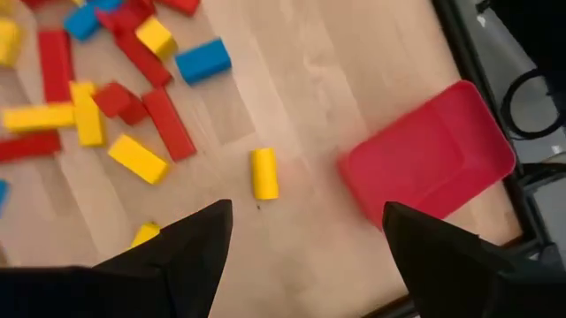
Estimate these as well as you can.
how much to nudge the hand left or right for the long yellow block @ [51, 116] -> left: 28.1 cm
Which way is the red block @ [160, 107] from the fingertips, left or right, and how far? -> left: 16.1 cm
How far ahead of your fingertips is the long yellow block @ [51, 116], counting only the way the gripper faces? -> ~23.0 cm
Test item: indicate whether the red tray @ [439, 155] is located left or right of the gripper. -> right
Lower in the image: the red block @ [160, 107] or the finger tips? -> the finger tips
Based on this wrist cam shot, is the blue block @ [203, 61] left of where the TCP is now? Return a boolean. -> true
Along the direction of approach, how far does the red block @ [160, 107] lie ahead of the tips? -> ~25.0 cm
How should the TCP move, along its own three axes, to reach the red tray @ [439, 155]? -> right: 20.3 cm / down: 7.6 cm / forward: 27.5 cm
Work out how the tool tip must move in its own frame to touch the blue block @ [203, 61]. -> left: 10.6 cm / up: 4.7 cm / forward: 26.1 cm
